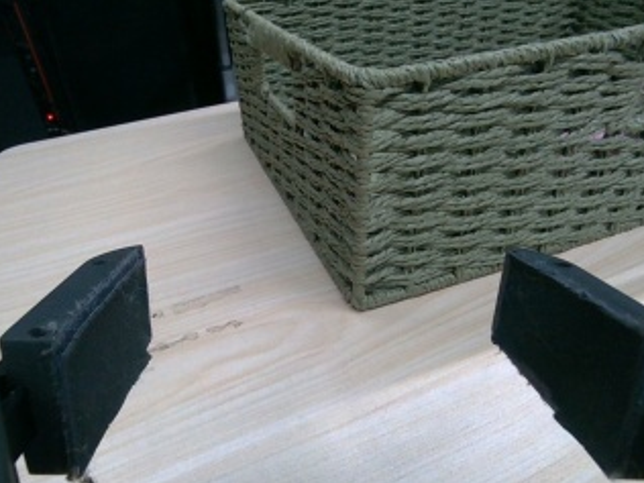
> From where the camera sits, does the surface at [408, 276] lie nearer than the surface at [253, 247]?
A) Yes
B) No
A)
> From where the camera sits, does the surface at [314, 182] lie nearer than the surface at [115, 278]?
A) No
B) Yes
A)
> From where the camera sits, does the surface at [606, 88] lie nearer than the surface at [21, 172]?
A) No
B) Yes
B)
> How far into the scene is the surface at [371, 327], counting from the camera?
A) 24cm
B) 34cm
A)
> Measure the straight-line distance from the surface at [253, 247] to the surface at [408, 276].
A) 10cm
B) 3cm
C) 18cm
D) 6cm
A)
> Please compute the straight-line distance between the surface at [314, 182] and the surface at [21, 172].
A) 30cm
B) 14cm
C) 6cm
A)
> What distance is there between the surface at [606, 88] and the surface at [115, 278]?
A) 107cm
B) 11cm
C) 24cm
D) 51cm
C)
